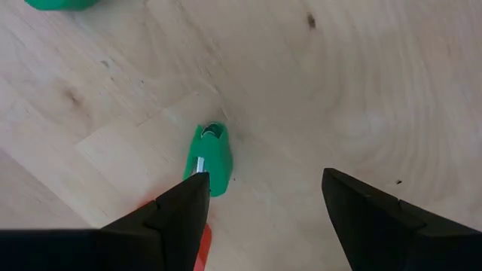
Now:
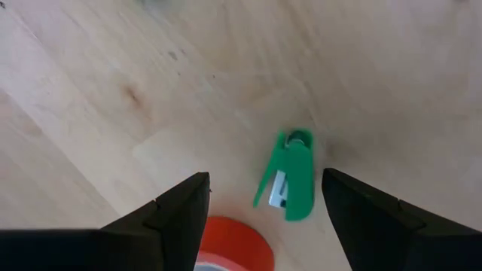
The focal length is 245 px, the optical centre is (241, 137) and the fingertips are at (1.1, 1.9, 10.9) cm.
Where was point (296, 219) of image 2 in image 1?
[215, 196]
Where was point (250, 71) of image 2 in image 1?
[171, 77]
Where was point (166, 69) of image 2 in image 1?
[101, 75]
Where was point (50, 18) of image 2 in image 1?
out of view
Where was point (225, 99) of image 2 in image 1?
[153, 100]
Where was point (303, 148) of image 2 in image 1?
[214, 138]
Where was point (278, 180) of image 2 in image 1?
[199, 165]
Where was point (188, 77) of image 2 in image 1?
[121, 81]
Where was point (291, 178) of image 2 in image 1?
[206, 161]
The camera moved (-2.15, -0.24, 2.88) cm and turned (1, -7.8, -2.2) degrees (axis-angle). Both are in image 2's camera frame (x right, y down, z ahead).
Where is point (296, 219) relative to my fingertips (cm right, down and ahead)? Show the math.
Same point in image 1: (215, 196)
Lens distortion: small
Without the rotation = (215, 196) rotated by (-1, 7.8, 2.2) degrees = (246, 200)
Parallax in x = 246 − 296 = -50 px
Pixels from centre = 246 − 241 = 5 px
Depth = (focal length × move right − pixels from centre × move ahead) ÷ parallax = (245 × (-2.15) − 5 × 2.88) ÷ (-50) = (-526.75 − 14.4) ÷ (-50) = -541.15 ÷ (-50) = 10.8 cm
Right of the camera = (x − centre x) × depth ÷ focal length = (296 − 241) × 10.8 ÷ 245 = 2.4 cm
Down from the camera = (y − centre y) × depth ÷ focal length = (219 − 137) × 10.8 ÷ 245 = 3.6 cm
Offset = (right, down, depth) − fingertips = (2.4, 3.6, 10.8) − (1.1, 1.9, 10.9) = (1.3, 1.7, -0.1) cm
If I closed now, would that point be between the fingertips? maybe
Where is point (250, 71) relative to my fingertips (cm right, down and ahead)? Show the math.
Same point in image 1: (171, 77)
Lens distortion: small
Without the rotation = (171, 77) rotated by (-1, 7.8, 2.2) degrees = (208, 81)
Parallax in x = 208 − 250 = -42 px
Pixels from centre = 208 − 241 = -33 px
Depth = (focal length × move right − pixels from centre × move ahead) ÷ parallax = (245 × (-2.15) − (-33) × 2.88) ÷ (-42) = (-526.75 − (-95.04)) ÷ (-42) = -431.71 ÷ (-42) = 10.3 cm
Right of the camera = (x − centre x) × depth ÷ focal length = (250 − 241) × 10.3 ÷ 245 = 0.4 cm
Down from the camera = (y − centre y) × depth ÷ focal length = (71 − 137) × 10.3 ÷ 245 = -2.8 cm
Offset = (right, down, depth) − fingertips = (0.4, -2.8, 10.3) − (1.1, 1.9, 10.9) = (-0.7, -4.7, -0.6) cm
If I closed now, would that point be between the fingertips? no
